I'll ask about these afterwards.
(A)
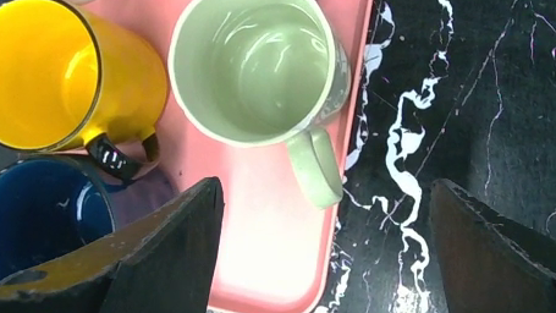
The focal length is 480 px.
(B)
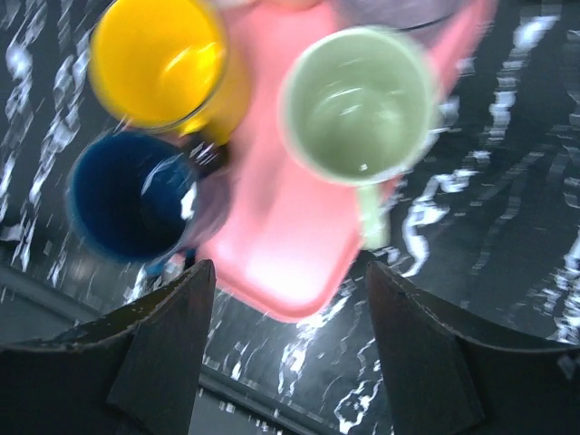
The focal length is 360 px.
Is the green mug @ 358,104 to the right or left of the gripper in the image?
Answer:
Right.
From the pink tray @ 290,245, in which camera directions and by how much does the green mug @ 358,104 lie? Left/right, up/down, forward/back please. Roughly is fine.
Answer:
Right: 2 inches, up: 4 inches and back: 1 inch.
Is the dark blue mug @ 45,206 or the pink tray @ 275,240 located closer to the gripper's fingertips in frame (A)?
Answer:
The pink tray.
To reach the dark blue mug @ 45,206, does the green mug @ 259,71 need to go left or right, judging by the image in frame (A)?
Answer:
Left.
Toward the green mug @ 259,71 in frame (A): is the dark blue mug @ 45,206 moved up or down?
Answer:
Up.
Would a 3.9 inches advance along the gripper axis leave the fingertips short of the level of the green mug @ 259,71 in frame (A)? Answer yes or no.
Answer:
Yes.
